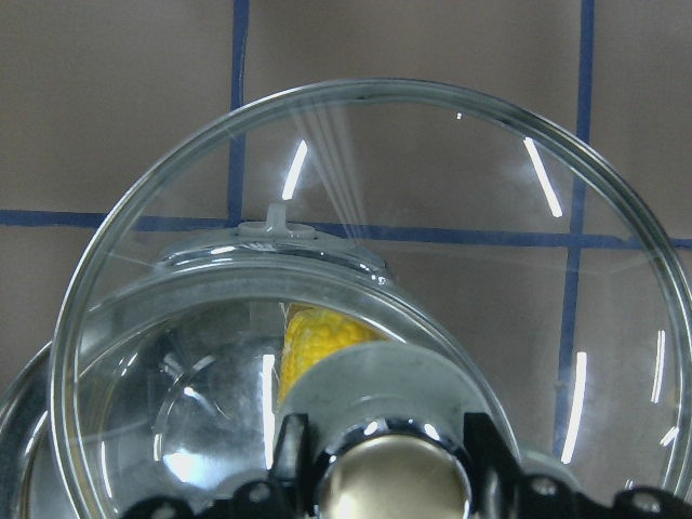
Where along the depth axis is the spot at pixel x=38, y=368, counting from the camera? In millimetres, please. 180 millimetres
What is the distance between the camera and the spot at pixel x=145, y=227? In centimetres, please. 32.7 centimetres
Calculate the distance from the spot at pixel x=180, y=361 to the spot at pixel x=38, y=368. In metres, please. 0.056 metres
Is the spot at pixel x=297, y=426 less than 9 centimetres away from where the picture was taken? no
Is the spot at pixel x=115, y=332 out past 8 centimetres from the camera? yes
